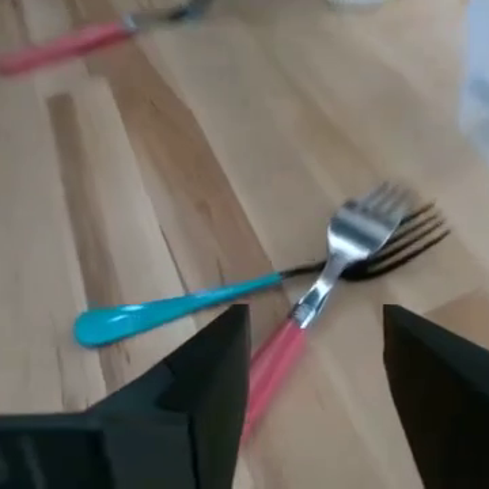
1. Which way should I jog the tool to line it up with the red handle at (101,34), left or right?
Left.
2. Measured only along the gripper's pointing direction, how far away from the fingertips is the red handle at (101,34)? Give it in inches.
10.8 inches.
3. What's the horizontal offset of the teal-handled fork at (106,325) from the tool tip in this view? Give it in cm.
8.9 centimetres to the left.
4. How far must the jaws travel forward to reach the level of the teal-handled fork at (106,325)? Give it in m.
0.079 metres.
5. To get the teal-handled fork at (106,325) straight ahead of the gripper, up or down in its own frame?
Down.
